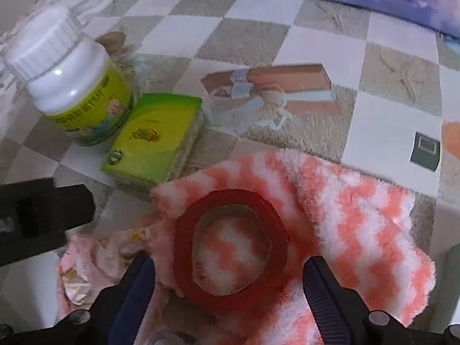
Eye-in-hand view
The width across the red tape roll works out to 5.1 cm.
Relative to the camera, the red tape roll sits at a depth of 11.6 cm.
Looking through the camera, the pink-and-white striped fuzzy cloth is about 11.4 cm away.
